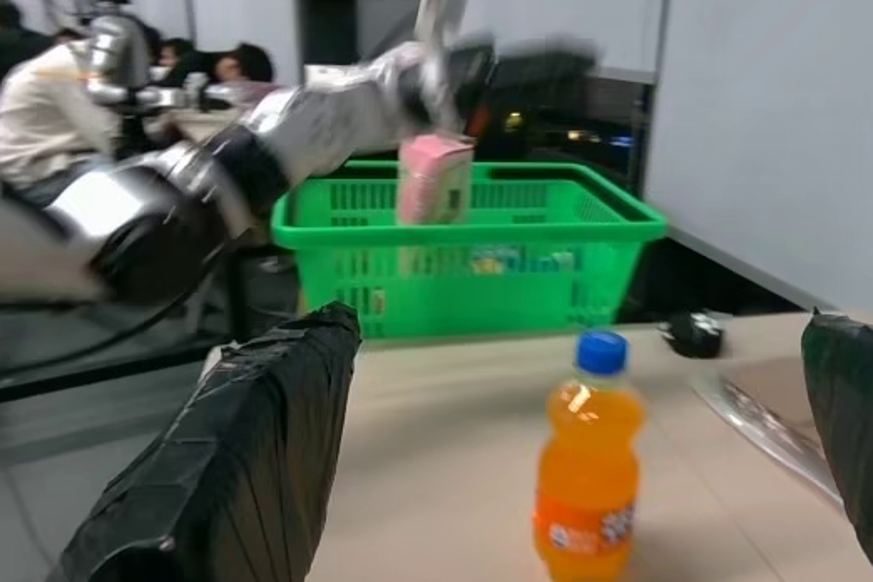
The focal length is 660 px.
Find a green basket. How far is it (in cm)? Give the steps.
Position in the image: (487, 251)
Edges: (286, 248), (640, 254)
Size in pixels = sqrt((640 - 286)^2 + (254 - 248)^2) = 354 px
Actual size ≈ 37.3 cm
Distance = focal length * actual size / size in pixels = 660 * 37.3 / 354 = 69.5 cm
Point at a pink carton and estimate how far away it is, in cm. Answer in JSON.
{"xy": [432, 178], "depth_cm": 61.3}
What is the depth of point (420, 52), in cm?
47.6
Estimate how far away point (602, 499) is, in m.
0.361
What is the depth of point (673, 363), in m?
0.665
